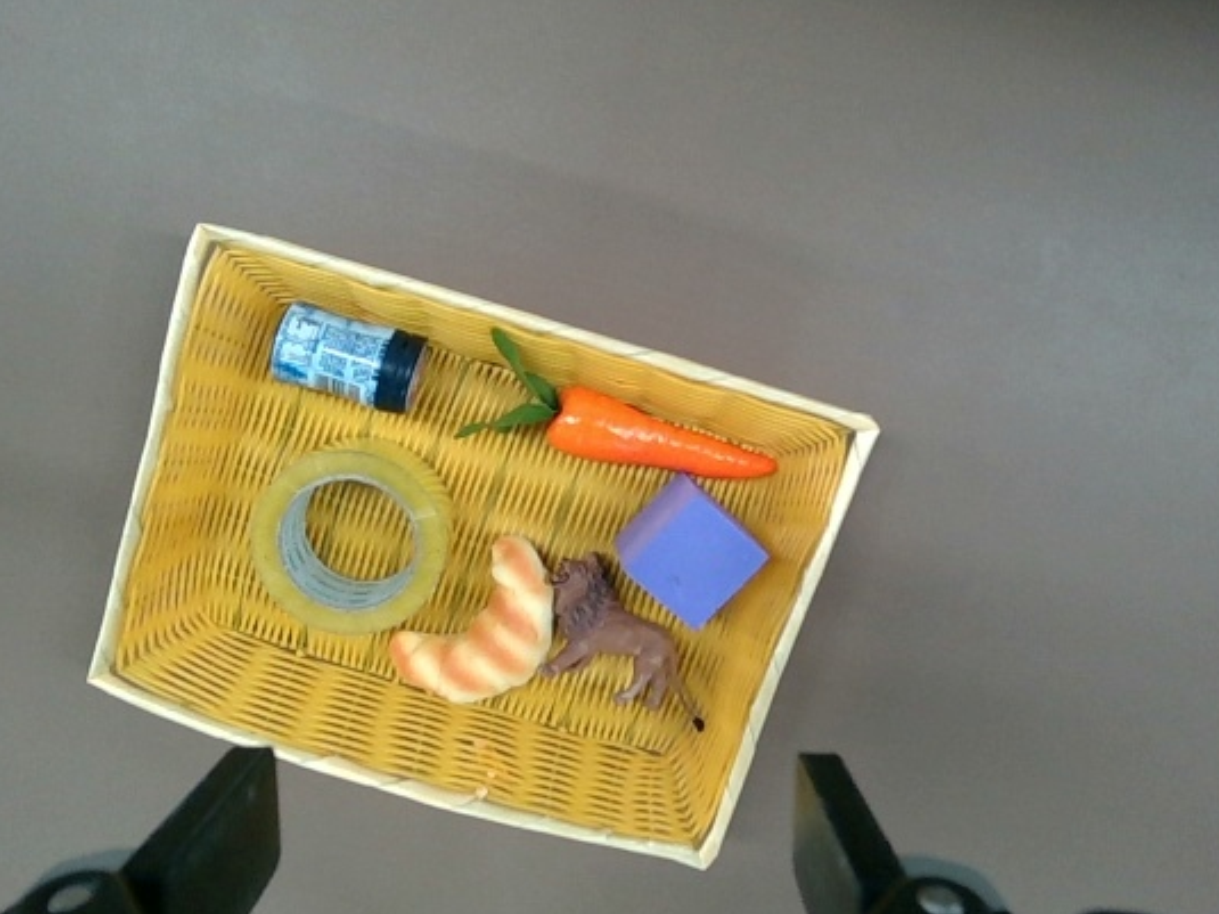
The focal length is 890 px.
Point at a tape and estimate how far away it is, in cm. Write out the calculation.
Pixel: (331, 602)
Edges: (251, 536), (447, 536)
Span in the image = 447 - 251 = 196 px
True span ≈ 11.1 cm
Distance from the camera = focal length × true span / span in the image = 890 × 11.1 / 196 = 50.4 cm
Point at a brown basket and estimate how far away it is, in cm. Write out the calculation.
Pixel: (199, 648)
Edges: (145, 458), (788, 651)
Span in the image = √((788 - 145)² + (651 - 458)²) = 671 px
True span ≈ 38.2 cm
Distance from the camera = focal length × true span / span in the image = 890 × 38.2 / 671 = 50.7 cm
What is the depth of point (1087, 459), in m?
0.567
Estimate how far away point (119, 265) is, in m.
0.530
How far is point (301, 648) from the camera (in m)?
0.570
